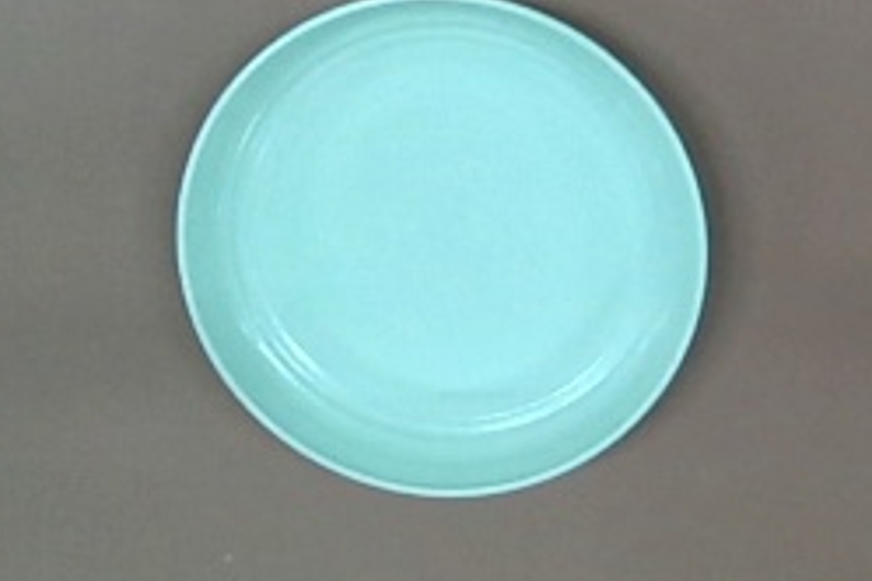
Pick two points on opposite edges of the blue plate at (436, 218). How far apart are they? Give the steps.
Real size ≈ 19.8 cm
Edge pixels: (180, 245), (705, 245)
Size in pixels = 705 - 180 = 525 px
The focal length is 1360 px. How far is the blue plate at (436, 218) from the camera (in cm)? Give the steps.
Depth = focal length * real size / size in pixels = 1360 * 19.8 / 525 = 51.3 cm
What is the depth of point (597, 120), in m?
0.513
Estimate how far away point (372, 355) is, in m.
0.539
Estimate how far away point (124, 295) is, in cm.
54.1
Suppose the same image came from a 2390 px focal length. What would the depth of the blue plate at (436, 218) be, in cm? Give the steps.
Depth = focal length * real size / size in pixels = 2390 * 19.8 / 525 = 90.1 cm
